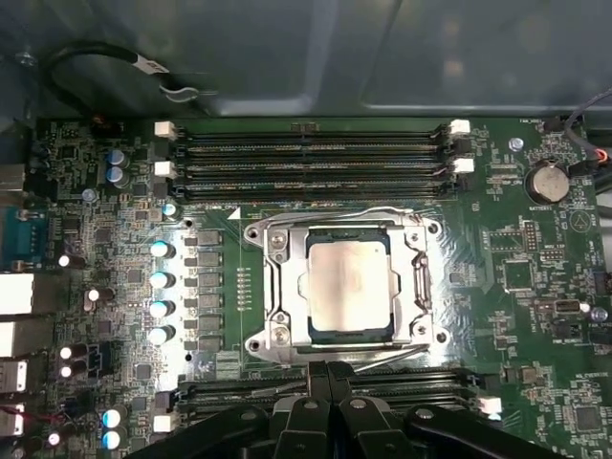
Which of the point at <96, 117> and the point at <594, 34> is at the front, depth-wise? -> The point at <594, 34>
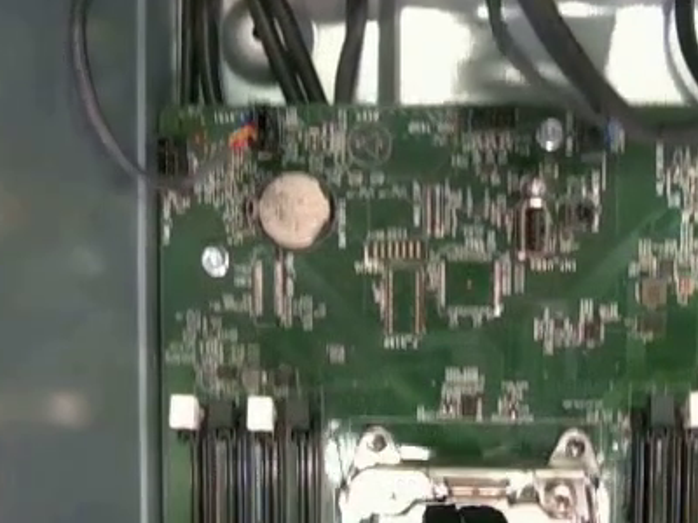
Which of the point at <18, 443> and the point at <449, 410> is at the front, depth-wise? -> The point at <18, 443>
